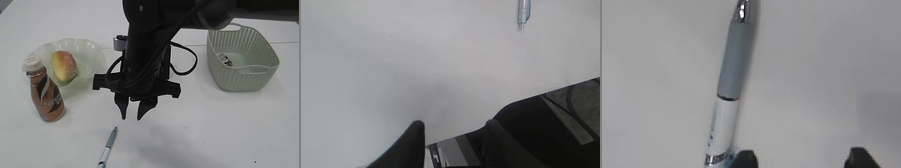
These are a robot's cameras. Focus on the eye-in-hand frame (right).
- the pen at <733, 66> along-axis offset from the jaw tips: 9cm
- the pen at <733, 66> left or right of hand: left
